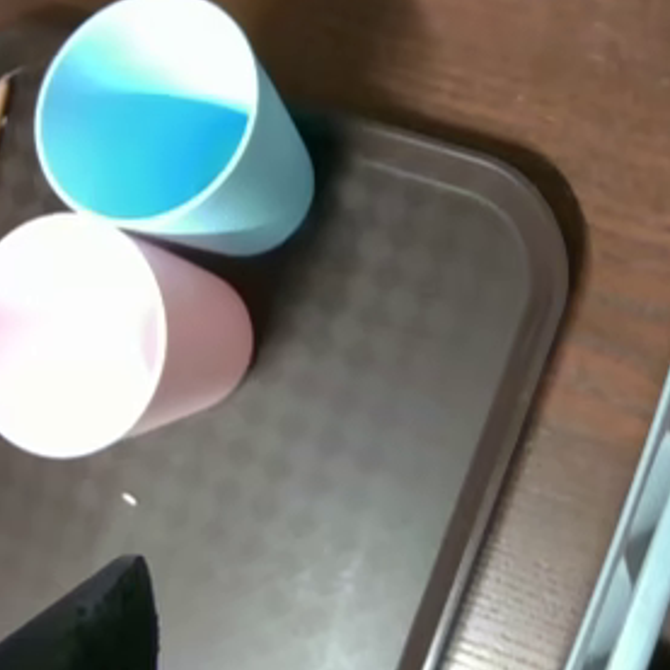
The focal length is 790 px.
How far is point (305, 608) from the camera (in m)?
0.314
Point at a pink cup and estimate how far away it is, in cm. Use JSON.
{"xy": [93, 395], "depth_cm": 25.5}
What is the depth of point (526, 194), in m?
0.294
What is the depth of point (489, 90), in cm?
30.9
